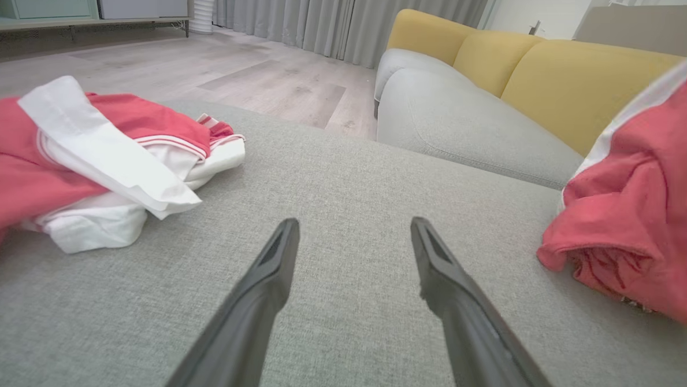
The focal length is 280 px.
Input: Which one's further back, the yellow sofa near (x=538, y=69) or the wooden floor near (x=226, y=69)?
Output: the wooden floor
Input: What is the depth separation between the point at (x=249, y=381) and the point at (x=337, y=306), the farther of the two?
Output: 10.4cm
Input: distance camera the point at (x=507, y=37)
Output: 164.3cm
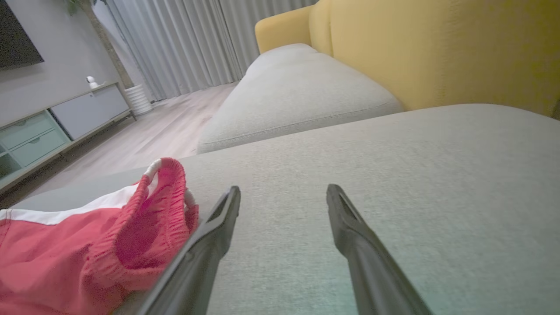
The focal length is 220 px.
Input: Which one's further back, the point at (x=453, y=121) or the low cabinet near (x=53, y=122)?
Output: the low cabinet near (x=53, y=122)
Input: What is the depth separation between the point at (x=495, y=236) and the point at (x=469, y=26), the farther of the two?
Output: 22.8cm
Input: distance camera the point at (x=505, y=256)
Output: 13.4cm
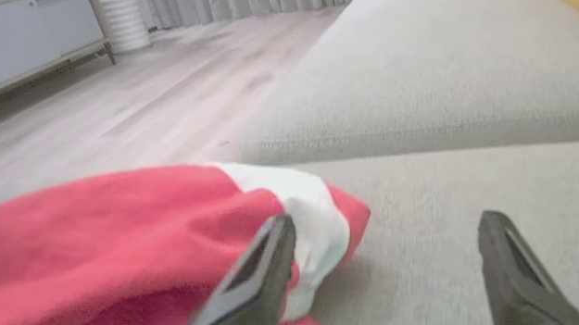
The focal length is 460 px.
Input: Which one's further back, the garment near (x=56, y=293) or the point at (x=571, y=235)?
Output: the point at (x=571, y=235)
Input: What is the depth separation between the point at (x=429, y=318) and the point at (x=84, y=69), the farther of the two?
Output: 298.5cm
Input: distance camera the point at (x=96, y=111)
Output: 220.8cm
